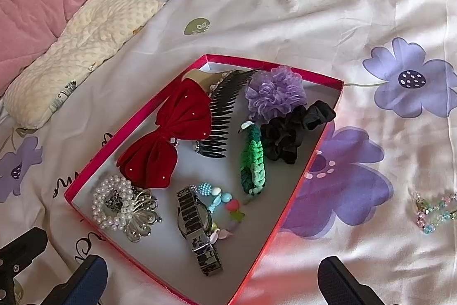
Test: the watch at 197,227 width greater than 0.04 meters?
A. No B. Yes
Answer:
A
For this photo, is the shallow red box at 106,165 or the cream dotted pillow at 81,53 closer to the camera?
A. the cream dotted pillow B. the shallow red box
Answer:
B
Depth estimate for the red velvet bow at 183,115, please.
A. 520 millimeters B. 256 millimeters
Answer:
B
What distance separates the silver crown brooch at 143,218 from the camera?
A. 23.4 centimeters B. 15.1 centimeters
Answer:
A
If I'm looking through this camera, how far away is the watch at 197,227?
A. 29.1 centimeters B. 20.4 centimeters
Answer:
B
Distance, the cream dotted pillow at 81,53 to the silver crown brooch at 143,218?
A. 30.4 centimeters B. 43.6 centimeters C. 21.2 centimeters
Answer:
B
